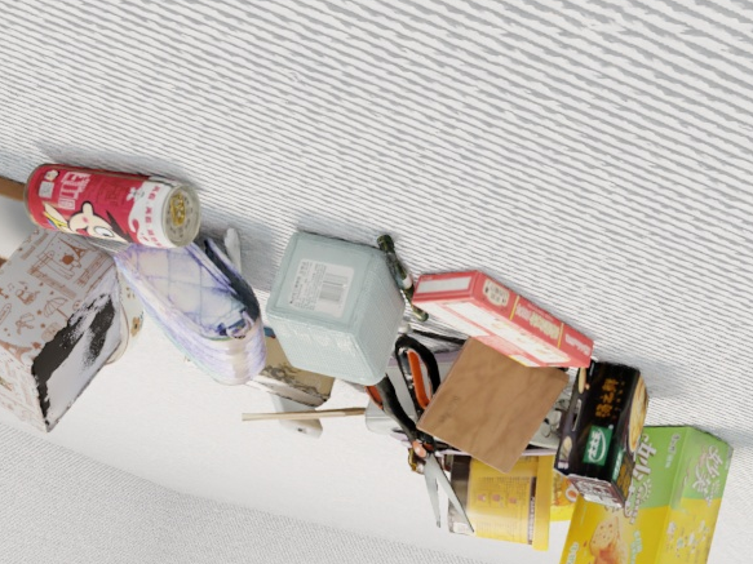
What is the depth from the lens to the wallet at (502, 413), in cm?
109.4
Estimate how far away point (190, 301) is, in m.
1.033
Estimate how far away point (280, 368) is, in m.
1.308
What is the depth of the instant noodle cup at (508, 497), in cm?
133.2
